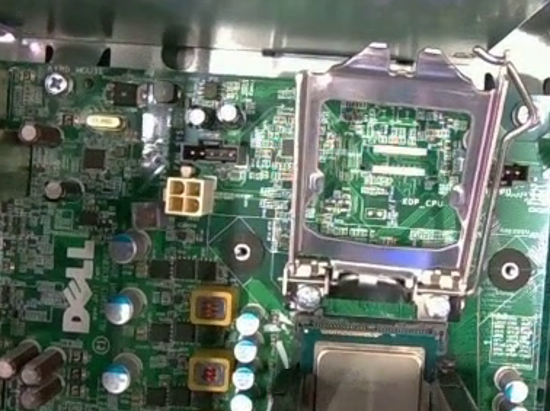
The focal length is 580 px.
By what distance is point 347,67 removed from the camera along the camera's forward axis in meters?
0.129

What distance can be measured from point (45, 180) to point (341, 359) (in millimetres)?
98

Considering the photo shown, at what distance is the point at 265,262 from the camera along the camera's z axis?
16.4 cm

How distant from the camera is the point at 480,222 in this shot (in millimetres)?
149

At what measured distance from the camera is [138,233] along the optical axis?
0.551 feet

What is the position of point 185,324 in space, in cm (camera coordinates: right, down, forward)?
(-2.5, 3.3, 16.8)

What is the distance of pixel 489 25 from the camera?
4.59 inches

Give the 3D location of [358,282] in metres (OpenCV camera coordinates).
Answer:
(0.023, 0.021, 0.158)

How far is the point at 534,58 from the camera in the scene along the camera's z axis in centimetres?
15.9

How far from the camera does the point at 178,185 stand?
0.523 feet

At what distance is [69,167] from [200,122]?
0.043m

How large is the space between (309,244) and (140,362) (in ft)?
0.194

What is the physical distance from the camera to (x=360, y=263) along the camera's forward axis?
15.7 centimetres

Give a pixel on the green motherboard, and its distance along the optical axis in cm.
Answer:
(93, 246), 17.1 cm

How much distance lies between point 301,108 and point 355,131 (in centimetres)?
2.8
